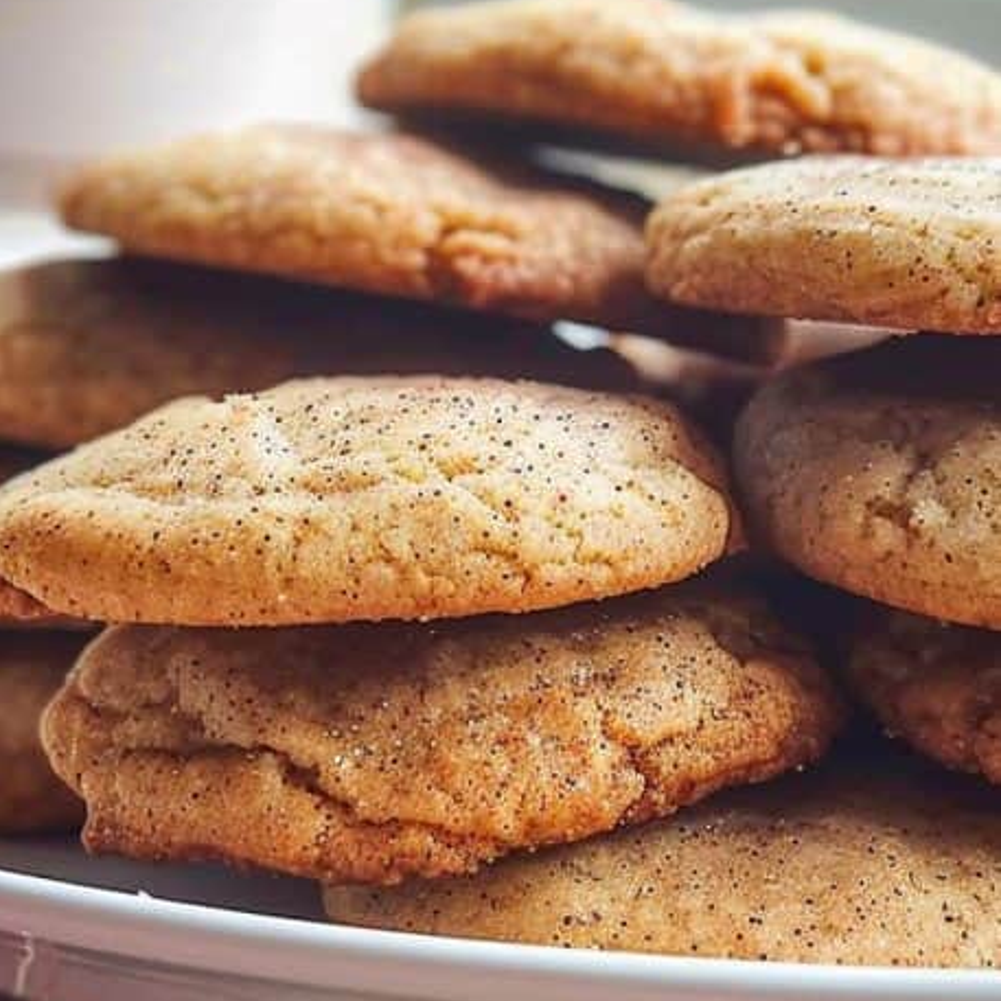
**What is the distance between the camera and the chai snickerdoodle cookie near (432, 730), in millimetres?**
380 mm.

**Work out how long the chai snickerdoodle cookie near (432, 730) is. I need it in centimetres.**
7.3 cm.

